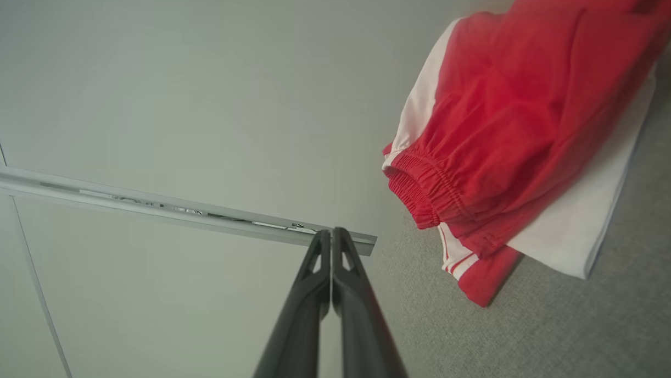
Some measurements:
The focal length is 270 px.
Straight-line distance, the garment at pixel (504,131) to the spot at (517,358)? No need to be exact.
roughly 0.14 meters
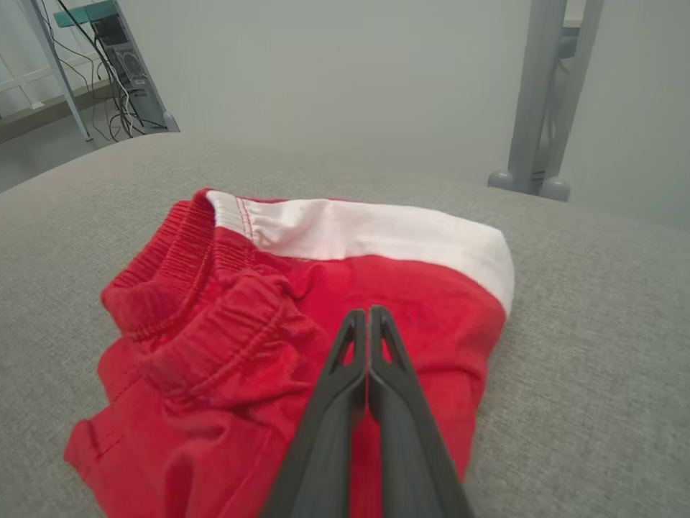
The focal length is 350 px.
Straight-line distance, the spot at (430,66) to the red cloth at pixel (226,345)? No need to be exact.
roughly 0.53 meters
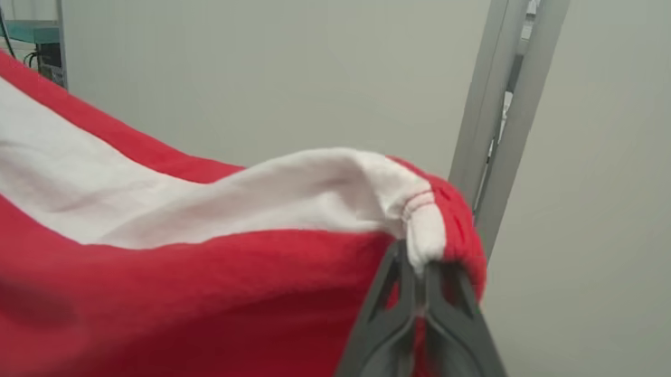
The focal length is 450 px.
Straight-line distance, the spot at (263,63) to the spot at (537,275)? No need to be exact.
roughly 0.49 meters
